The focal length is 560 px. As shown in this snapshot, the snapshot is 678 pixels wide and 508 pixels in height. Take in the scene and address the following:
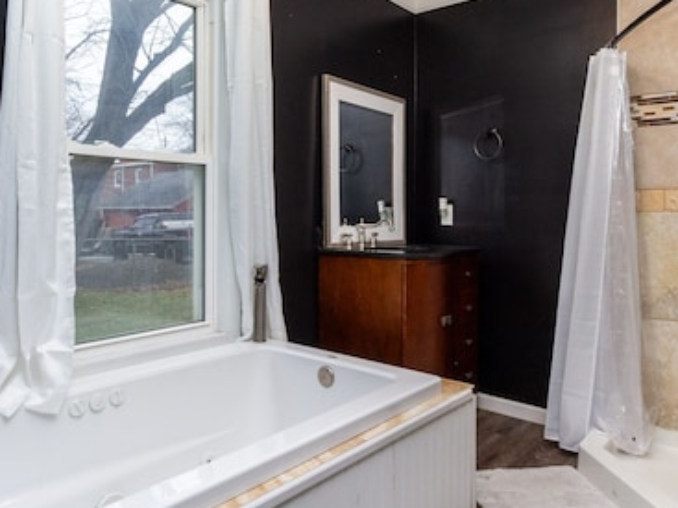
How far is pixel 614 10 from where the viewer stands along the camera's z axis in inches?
99.8

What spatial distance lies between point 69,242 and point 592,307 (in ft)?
6.74

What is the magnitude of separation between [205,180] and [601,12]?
80.9 inches

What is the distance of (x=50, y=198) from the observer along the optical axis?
177cm

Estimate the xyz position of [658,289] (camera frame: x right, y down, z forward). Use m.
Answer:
(1.48, 0.16, 2.44)

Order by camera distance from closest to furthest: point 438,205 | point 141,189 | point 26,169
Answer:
point 26,169
point 141,189
point 438,205

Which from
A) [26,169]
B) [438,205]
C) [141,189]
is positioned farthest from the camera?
[438,205]

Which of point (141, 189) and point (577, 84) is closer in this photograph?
point (141, 189)

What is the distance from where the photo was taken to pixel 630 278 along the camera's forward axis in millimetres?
2332

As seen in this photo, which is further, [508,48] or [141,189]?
[508,48]

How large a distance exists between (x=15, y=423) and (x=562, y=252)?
2.36m

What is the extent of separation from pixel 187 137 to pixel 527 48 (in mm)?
1800

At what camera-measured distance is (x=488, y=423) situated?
2917 millimetres

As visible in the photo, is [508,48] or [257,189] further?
[508,48]

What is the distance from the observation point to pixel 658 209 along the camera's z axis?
2.43 m

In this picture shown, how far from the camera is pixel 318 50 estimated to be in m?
2.72

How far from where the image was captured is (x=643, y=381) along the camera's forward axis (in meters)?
2.49

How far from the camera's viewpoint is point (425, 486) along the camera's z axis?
1720mm

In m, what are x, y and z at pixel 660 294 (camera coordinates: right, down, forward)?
(1.48, 0.19, 2.44)

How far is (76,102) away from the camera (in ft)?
6.68

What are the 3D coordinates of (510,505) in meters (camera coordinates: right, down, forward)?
(0.65, 0.94, 2.10)

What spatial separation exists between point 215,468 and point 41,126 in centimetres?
113

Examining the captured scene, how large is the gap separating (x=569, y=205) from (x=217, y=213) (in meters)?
1.60
